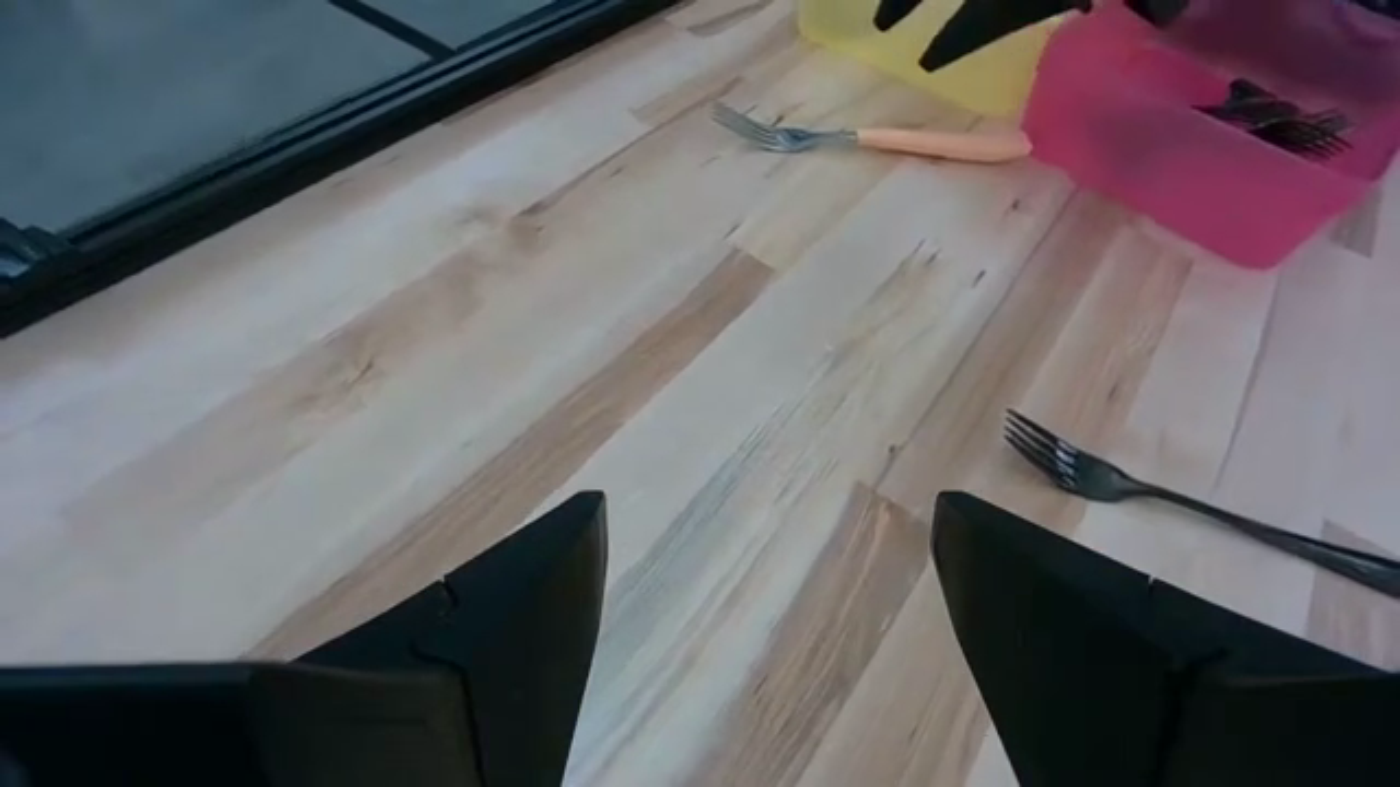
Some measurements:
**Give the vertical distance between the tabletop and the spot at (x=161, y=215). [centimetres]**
1.8

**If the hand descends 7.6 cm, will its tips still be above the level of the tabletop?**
Yes

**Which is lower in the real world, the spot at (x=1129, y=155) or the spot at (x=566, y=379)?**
spot at (x=566, y=379)

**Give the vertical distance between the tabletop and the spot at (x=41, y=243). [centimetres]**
2.4

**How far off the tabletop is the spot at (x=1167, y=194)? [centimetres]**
1.9

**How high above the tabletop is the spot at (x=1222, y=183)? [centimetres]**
3.9

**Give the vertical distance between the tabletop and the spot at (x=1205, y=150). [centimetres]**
5.1

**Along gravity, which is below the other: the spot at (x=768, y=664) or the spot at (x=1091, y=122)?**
spot at (x=768, y=664)

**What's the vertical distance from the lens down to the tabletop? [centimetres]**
24.7

